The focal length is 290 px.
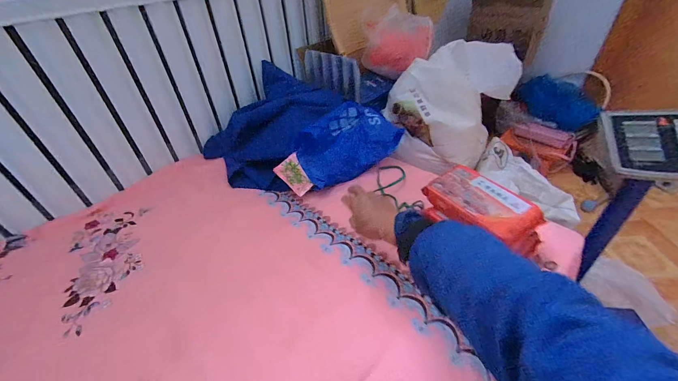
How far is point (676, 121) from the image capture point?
0.588 meters

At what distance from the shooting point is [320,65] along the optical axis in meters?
0.975

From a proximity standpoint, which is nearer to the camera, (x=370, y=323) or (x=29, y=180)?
(x=370, y=323)

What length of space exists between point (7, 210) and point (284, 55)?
849mm

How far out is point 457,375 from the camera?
1.390 feet

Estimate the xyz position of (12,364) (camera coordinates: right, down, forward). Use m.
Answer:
(-0.542, 0.290, 0.478)

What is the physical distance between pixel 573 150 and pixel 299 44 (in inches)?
53.55

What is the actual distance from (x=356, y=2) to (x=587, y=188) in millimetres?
1386

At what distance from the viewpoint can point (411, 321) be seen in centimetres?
47.6

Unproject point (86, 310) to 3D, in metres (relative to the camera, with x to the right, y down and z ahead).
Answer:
(-0.481, 0.229, 0.547)

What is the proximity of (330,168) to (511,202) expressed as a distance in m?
0.426

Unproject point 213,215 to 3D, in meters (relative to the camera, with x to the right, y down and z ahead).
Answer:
(-0.323, 0.065, 0.744)

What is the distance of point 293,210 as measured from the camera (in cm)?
73.1

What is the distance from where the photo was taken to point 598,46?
4.363 ft

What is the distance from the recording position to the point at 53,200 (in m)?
0.716

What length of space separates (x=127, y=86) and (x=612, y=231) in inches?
51.15

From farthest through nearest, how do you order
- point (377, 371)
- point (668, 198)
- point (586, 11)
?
point (586, 11) → point (668, 198) → point (377, 371)

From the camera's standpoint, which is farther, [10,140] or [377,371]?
[10,140]

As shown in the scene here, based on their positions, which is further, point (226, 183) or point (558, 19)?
point (558, 19)

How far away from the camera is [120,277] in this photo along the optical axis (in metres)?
0.602

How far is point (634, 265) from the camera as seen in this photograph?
1.021m

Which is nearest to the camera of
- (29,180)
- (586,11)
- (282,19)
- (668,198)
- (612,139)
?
(612,139)

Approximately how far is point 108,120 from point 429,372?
0.925 m
